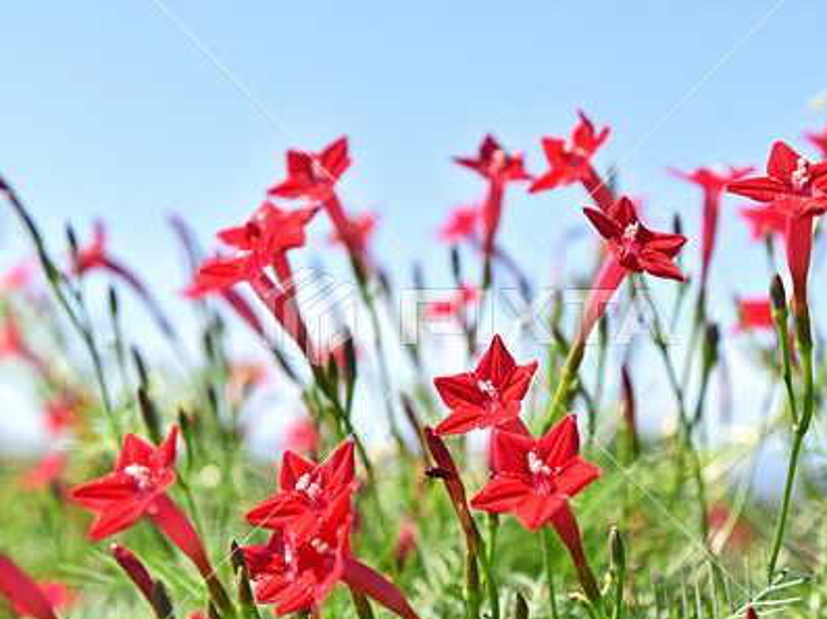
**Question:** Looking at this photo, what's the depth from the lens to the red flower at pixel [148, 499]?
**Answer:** 0.207 metres

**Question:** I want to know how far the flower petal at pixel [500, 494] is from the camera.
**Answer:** 0.198 metres

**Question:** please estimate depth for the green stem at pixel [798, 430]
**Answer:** 0.218 metres

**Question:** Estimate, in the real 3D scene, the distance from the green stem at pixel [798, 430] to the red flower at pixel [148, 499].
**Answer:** 0.100 metres

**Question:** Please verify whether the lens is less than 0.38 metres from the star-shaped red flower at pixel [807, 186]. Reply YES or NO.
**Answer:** YES

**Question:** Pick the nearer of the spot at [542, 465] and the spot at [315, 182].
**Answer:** the spot at [542, 465]

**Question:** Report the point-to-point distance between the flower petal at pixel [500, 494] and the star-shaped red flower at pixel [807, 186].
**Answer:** 0.067 metres

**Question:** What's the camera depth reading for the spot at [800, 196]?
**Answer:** 0.212 metres

